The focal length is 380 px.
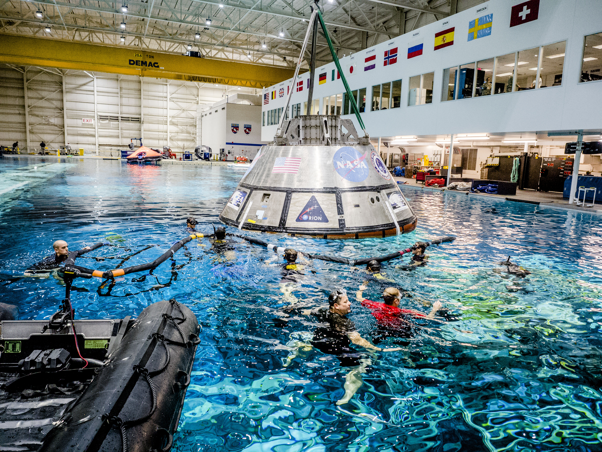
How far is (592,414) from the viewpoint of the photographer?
11.0ft

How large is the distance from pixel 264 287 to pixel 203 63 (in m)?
33.9

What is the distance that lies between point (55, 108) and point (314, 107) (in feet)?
119

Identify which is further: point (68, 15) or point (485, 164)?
point (68, 15)

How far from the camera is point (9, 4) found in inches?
1403

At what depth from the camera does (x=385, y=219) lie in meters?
8.63

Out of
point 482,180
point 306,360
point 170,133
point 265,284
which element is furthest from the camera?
point 170,133

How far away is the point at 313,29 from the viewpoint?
8406mm

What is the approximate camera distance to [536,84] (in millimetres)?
16953

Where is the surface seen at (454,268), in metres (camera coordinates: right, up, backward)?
(3.00, -0.83, -7.45)

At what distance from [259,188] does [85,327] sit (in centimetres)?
600

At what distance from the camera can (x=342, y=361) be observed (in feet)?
13.8

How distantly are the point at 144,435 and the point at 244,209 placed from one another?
7098 mm

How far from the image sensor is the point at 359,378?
3.91m

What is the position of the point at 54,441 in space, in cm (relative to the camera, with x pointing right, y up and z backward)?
(-137, -119, -212)

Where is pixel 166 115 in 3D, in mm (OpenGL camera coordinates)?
(-19491, 15980, -55156)

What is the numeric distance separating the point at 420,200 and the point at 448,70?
8.73 m

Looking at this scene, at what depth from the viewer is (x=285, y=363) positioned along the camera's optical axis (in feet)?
13.5

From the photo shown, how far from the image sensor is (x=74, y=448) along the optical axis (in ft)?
6.59

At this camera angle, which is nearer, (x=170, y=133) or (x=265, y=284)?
(x=265, y=284)

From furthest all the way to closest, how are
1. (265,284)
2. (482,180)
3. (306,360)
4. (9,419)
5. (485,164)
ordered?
(485,164)
(482,180)
(265,284)
(306,360)
(9,419)

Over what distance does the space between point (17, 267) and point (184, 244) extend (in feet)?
9.77

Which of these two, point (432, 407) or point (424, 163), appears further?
point (424, 163)
